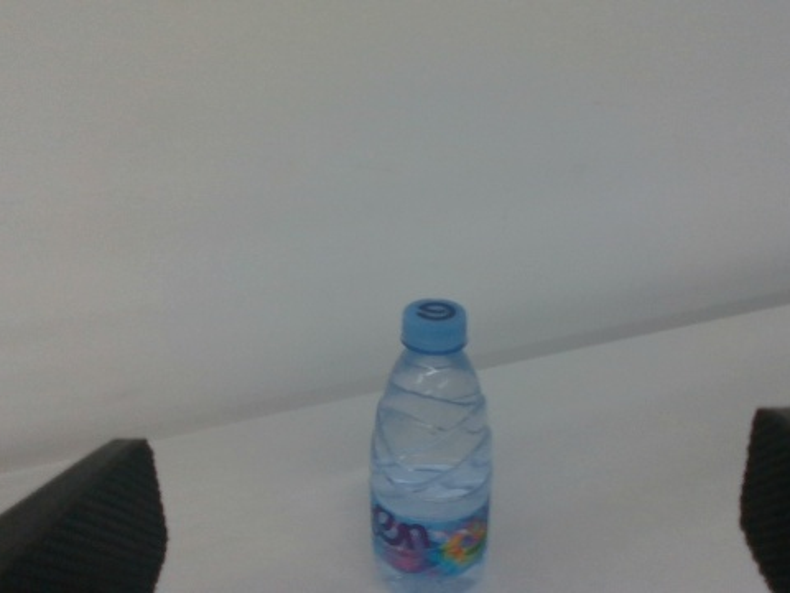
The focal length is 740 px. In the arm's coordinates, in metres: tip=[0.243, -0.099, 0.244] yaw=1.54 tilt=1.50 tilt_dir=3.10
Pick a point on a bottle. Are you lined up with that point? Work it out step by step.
Bottle: at (430, 443)
Spot straight below the gripper: below the picture
Offset right in the picture ≈ 0.007 m
Offset up in the picture ≈ 0.203 m
Picture right, in the arm's axes = (cos(yaw), sin(yaw)) = (cos(1.54), sin(1.54)) = (0.031, 1.000)
Picture up, in the arm's axes = (-sin(yaw), cos(yaw)) = (-1.000, 0.031)
Move = offset right · picture right + offset up · picture up = 0.007 · (0.031, 1.000) + 0.203 · (-1.000, 0.031) = (-0.203, 0.013) m
Target = tip + move = (0.243, -0.099) + (-0.203, 0.013) = (0.040, -0.086) m
Length of the move = √((-0.203)² + 0.013²) = 0.203 m
Lined up (within 0.02 m)? 0.203 ≥ 0.02, so no
